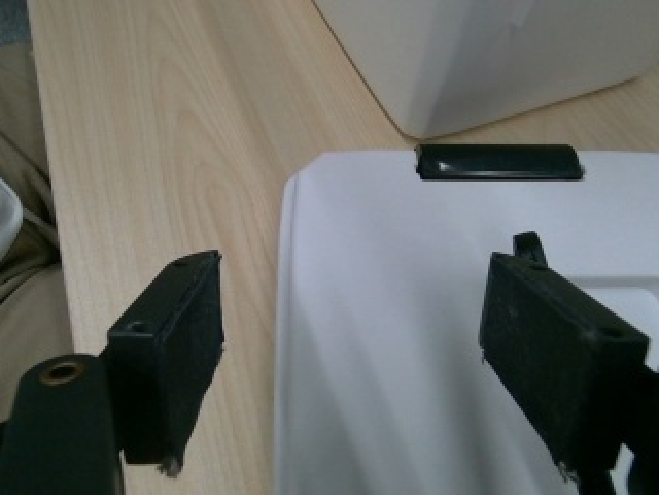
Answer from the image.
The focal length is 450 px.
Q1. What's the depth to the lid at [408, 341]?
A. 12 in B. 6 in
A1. B. 6 in

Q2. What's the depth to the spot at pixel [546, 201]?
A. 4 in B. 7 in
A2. B. 7 in

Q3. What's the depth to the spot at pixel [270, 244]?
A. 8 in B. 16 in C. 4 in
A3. A. 8 in

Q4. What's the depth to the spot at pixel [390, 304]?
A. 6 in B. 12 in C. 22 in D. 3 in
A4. A. 6 in

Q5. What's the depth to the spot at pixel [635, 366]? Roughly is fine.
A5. 3 in

